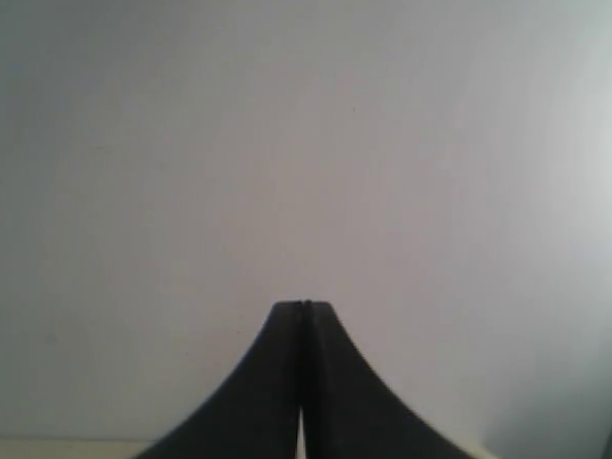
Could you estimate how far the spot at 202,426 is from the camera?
7.0 cm
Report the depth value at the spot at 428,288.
73.3 cm
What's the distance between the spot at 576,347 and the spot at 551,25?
51.2 cm
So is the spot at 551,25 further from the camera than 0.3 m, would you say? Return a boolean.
true
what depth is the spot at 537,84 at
68.7 cm
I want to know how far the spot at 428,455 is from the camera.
6.4 cm
